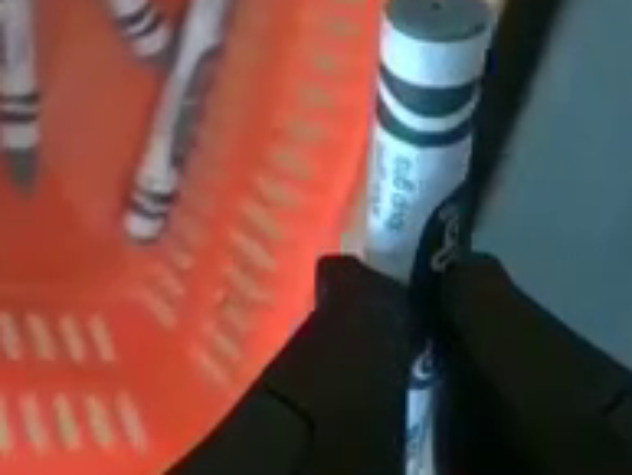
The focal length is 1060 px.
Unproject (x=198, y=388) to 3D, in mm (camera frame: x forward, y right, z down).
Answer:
(234, -25, 32)

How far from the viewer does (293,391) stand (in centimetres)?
7.5

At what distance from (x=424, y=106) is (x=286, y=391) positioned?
27mm

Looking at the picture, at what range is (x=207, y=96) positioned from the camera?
0.235 meters

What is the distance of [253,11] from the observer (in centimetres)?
22.6

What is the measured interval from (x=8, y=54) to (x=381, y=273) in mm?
141

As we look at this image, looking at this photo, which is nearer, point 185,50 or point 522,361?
point 522,361

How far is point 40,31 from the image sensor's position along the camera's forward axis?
219 mm

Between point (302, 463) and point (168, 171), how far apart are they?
180mm

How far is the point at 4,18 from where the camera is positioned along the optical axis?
0.211m

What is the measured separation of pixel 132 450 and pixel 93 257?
0.048 metres

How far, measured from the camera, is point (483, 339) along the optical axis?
8.4 cm

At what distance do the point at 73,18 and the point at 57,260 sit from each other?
0.187ft

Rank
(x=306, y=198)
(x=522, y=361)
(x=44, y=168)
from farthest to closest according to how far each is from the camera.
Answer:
(x=44, y=168)
(x=306, y=198)
(x=522, y=361)

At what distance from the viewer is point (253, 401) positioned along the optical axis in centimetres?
7.4

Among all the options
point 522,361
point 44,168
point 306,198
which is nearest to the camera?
point 522,361

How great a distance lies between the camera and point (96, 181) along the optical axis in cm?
24.1

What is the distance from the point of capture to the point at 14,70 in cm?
21.7

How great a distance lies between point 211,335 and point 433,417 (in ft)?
0.476

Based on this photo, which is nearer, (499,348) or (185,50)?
(499,348)

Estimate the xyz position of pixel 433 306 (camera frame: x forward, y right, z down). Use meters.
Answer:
(0.094, 0.010, 0.006)

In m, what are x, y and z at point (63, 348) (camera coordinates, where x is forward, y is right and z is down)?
(0.238, -0.056, 0.024)
